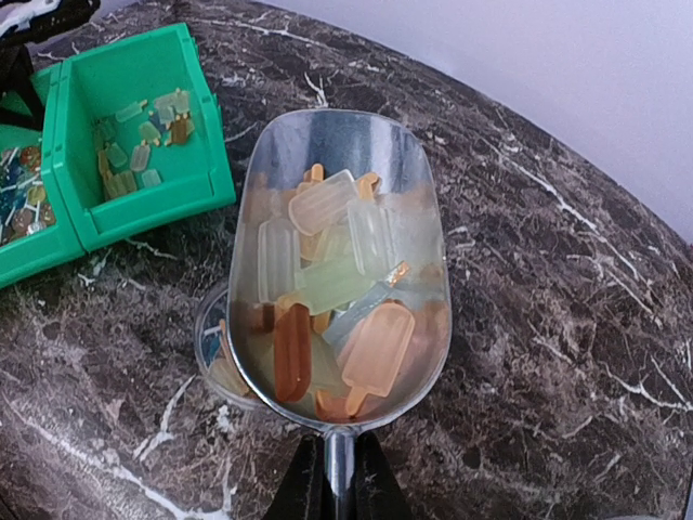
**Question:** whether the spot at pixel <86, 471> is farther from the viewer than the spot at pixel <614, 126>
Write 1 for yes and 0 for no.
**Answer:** 0

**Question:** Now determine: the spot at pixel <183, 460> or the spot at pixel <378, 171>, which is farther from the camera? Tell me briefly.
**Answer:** The spot at pixel <183, 460>, it's more distant.

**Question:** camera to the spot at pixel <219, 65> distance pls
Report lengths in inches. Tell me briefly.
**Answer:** About 17 inches from the camera.

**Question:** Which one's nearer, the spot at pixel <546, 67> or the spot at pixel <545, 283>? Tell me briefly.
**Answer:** The spot at pixel <545, 283> is closest.

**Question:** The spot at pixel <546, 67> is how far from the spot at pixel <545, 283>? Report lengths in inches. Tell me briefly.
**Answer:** Close to 13 inches.

